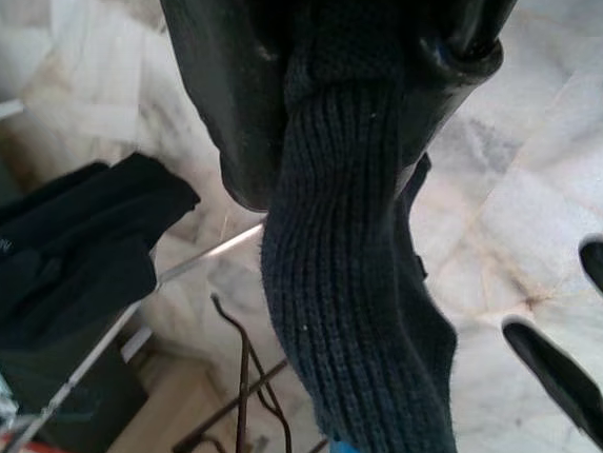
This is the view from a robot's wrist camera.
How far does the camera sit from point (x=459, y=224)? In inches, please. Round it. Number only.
39
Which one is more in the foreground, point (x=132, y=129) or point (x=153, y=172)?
point (x=153, y=172)
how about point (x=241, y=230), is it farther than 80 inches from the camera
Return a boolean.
false
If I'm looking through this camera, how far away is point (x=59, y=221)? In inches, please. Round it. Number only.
32
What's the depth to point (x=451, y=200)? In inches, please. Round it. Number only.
38
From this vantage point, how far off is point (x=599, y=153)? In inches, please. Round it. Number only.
31
